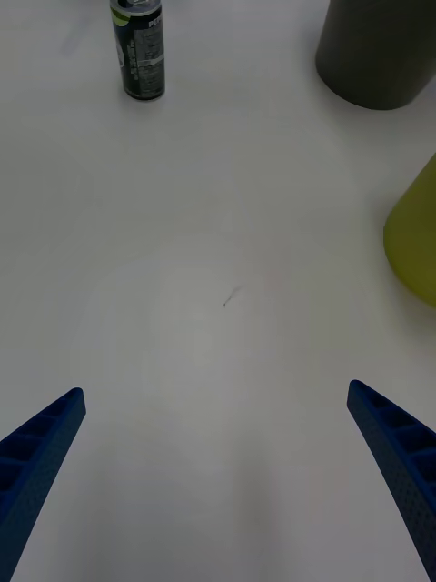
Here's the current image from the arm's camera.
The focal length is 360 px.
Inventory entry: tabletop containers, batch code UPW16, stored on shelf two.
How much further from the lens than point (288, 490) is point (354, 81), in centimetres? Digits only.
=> 16.5
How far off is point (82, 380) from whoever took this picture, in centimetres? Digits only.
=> 30.0
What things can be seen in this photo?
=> A small printed can, a dark grey container and a yellow-green container sit on a pale surface, with two blue gripper fingers at the bottom.
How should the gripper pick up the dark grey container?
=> Move above it until it is fully in view, then close the fingers gently around its sides.
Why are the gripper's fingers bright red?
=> They aren't red; they're blue.
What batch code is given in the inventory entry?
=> The batch code is UPW16.
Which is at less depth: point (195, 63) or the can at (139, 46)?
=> can at (139, 46)
